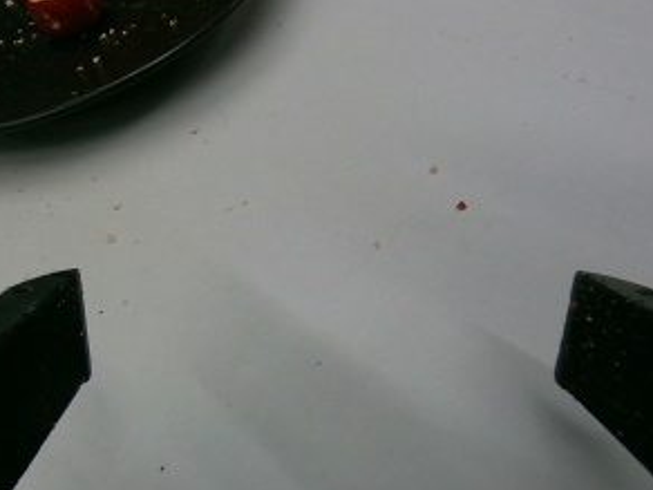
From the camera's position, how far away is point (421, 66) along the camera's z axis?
17.6 cm

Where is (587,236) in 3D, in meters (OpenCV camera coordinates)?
(0.066, -0.002, 0.131)

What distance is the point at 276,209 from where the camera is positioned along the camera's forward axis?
0.15 metres

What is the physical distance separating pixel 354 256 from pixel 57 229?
100mm

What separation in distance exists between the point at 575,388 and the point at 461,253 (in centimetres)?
5.1

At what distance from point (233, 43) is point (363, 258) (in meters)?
0.12

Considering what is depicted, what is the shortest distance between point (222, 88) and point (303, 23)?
0.05 metres

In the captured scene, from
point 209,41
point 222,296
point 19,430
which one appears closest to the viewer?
point 19,430

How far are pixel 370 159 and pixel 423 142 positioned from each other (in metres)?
0.02

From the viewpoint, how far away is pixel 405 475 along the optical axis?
4.10 inches

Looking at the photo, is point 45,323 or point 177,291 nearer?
point 45,323

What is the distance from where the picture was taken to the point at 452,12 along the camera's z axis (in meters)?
0.19

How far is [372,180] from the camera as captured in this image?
0.493 feet

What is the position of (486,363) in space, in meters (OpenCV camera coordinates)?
(0.036, 0.027, 0.116)

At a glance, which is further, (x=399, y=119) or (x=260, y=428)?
(x=399, y=119)

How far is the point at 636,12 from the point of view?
0.18 m

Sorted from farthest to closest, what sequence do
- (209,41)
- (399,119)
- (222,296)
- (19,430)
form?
(209,41) > (399,119) > (222,296) > (19,430)

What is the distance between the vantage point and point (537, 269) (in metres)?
0.13

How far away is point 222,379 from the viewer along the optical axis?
12.0cm

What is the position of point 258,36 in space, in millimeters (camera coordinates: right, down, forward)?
(-29, -87, 200)

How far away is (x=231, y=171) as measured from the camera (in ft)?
0.52

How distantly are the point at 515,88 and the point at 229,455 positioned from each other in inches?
5.54
